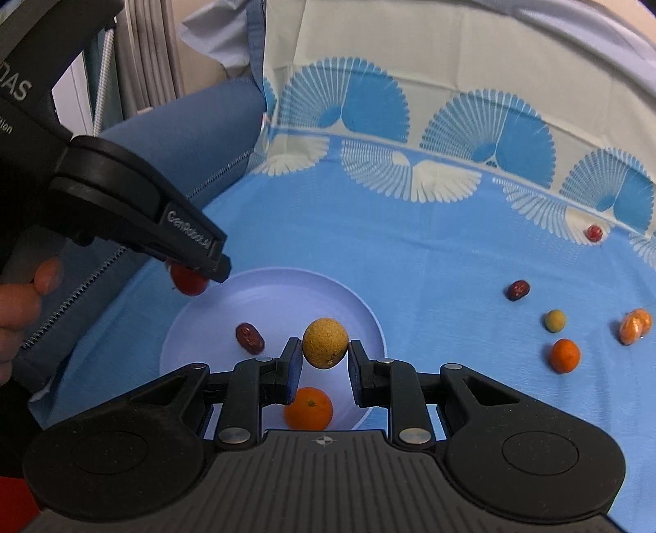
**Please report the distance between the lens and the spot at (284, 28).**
47.7 centimetres

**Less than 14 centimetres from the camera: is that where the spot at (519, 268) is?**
Nope

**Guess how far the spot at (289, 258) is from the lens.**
37.3 centimetres

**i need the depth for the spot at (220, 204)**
44.8 centimetres

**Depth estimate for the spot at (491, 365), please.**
25.4 centimetres

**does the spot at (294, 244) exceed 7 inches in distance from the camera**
Yep

